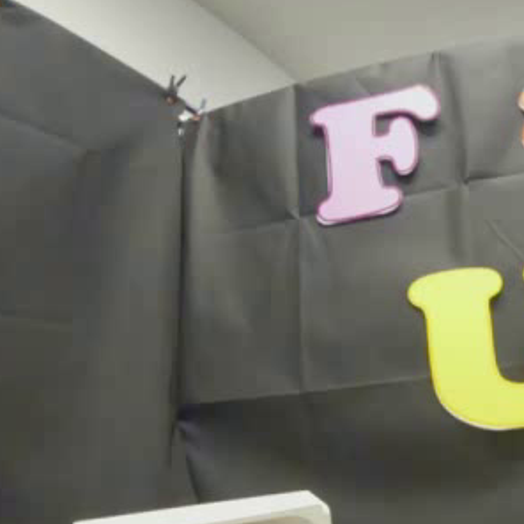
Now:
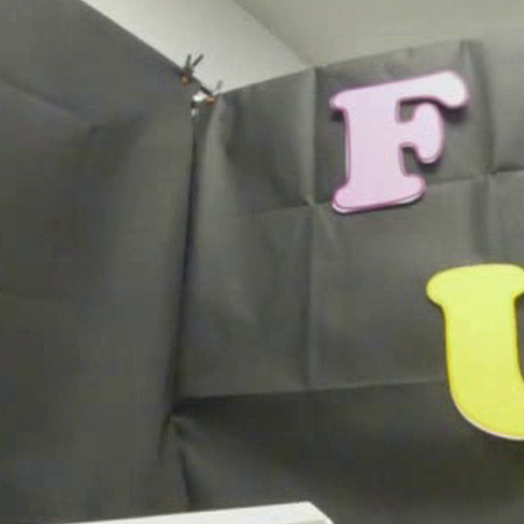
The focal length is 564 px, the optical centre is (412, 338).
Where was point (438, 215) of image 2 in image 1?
[416, 223]
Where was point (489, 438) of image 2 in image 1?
[471, 429]
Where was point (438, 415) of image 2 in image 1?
[424, 409]
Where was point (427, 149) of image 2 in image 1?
[403, 161]
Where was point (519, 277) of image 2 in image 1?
[493, 278]
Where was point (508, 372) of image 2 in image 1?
[486, 368]
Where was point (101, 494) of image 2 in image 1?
[115, 499]
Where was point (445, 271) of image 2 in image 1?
[424, 276]
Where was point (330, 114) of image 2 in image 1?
[310, 130]
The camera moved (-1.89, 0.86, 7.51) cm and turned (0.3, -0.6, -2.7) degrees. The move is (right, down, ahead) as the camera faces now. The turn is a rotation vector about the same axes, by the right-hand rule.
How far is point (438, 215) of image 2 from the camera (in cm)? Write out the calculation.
Same point in image 1: (416, 223)
Lens distortion: too large to triangulate
Depth by eye ≈ 101.1 cm
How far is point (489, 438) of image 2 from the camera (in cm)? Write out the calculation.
Same point in image 1: (471, 429)
Lens distortion: too large to triangulate
Depth by eye ≈ 86.4 cm
